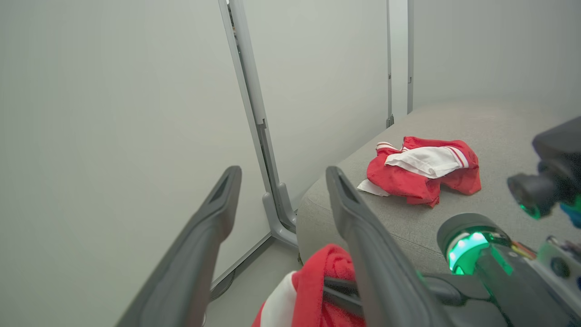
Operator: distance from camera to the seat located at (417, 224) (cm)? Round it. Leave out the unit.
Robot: 40
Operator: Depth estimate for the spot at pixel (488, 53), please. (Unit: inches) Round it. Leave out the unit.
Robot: 37
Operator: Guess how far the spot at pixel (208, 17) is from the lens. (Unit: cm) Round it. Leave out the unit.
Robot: 58
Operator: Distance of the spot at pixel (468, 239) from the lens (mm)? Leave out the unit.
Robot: 136
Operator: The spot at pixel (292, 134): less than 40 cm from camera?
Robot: Nope
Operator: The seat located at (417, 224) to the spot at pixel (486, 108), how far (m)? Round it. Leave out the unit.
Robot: 0.79
